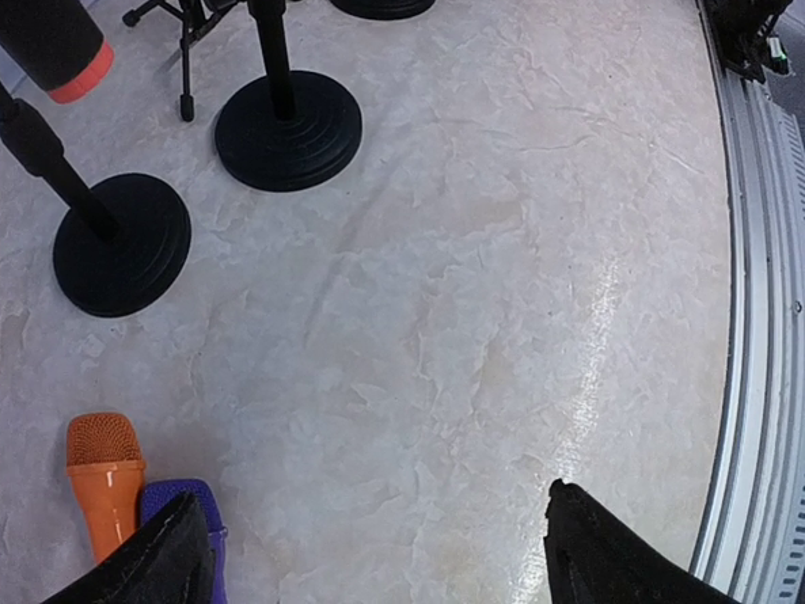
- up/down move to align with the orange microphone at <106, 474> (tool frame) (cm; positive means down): 10
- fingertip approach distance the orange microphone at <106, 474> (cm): 9
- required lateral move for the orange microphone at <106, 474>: left
